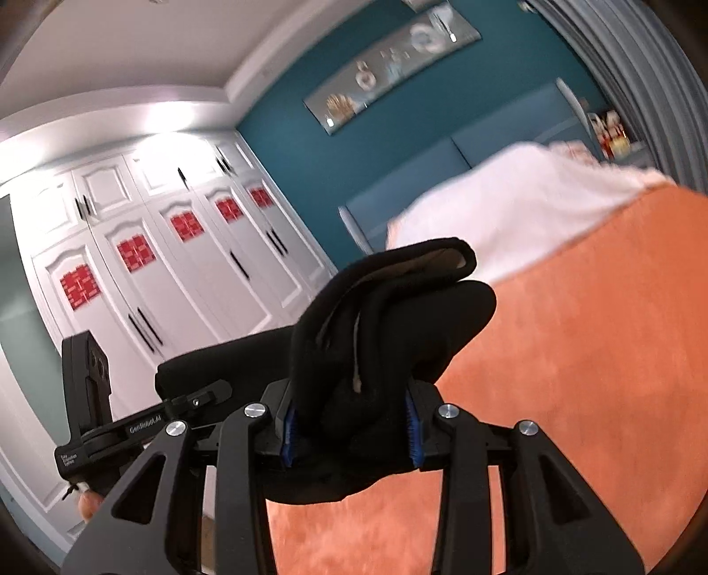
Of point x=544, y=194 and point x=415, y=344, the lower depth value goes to point x=415, y=344.
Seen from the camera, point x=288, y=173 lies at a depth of 2.13 meters.
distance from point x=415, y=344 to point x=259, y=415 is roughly 0.06 meters
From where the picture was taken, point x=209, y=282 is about 1.40 meters away.
